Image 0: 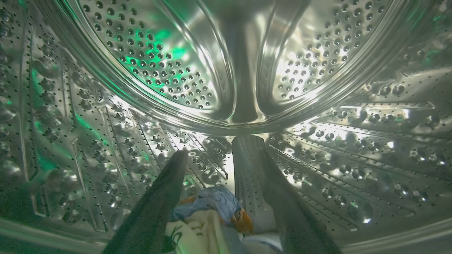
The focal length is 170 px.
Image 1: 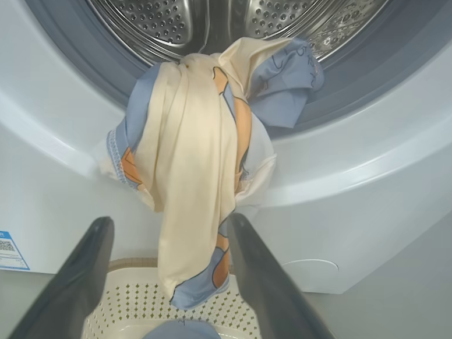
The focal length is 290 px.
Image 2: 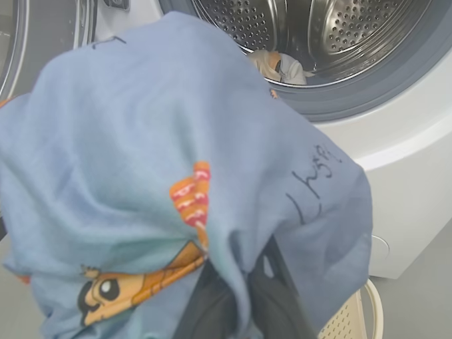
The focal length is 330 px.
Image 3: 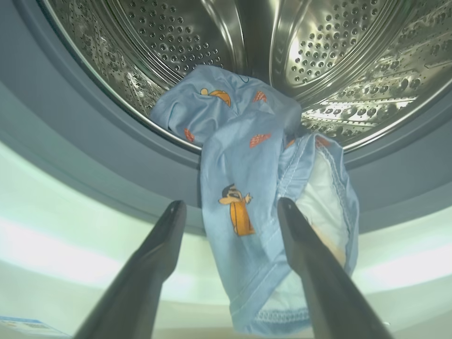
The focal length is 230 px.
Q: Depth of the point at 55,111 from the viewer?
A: About 135 mm
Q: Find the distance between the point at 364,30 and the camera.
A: About 352 mm
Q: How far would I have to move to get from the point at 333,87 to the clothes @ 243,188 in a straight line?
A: About 355 mm
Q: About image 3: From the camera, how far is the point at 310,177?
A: About 127 mm
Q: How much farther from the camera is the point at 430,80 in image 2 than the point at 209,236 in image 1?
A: 117 mm
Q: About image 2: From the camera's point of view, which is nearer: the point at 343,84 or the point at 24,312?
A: The point at 343,84
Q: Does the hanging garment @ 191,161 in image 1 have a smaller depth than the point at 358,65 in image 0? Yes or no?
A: Yes
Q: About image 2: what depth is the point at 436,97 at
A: About 352 mm
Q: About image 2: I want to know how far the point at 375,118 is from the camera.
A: About 381 mm
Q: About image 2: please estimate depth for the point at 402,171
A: About 403 mm
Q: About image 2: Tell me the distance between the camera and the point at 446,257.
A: About 627 mm
